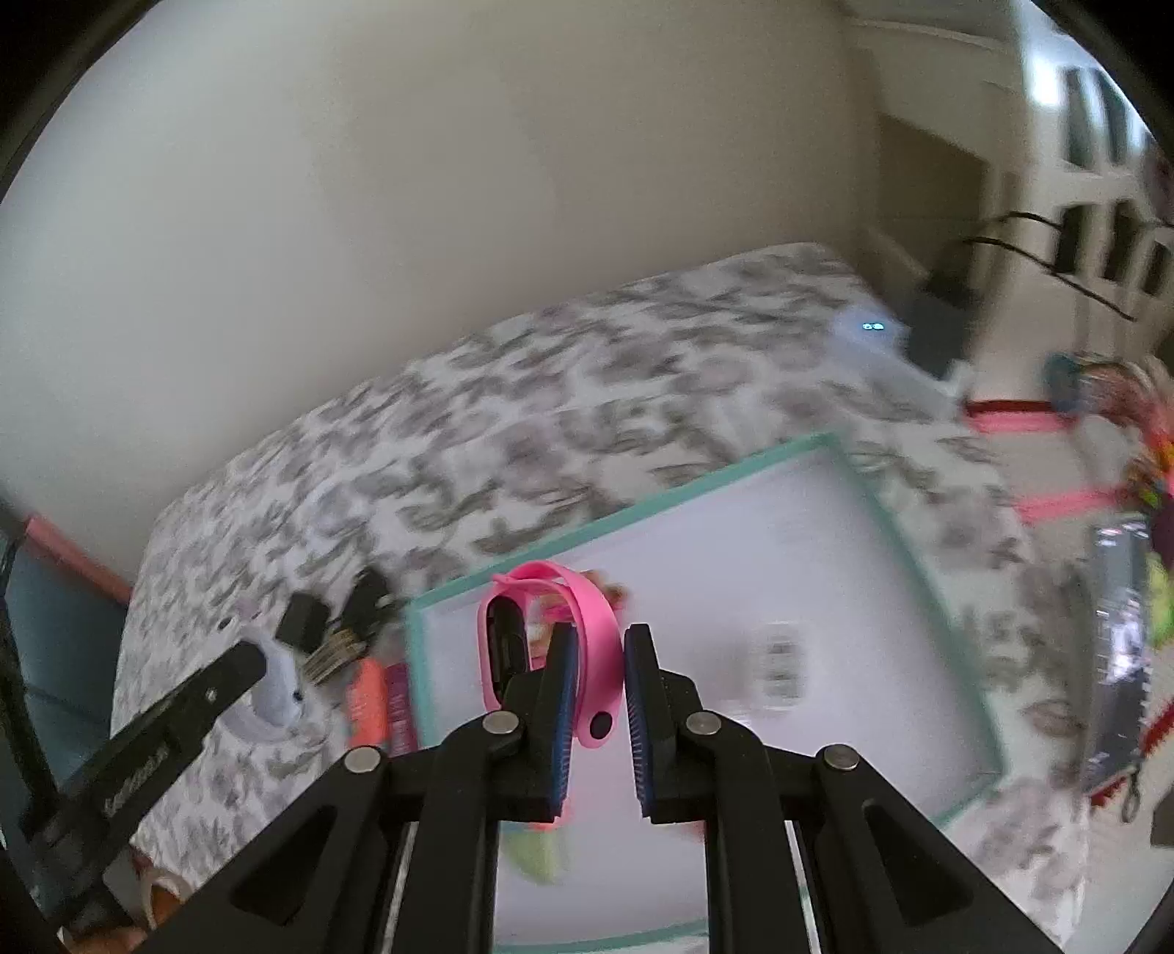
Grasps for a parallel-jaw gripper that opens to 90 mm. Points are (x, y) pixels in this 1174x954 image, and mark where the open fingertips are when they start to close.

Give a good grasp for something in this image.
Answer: [[728, 678], [821, 673]]

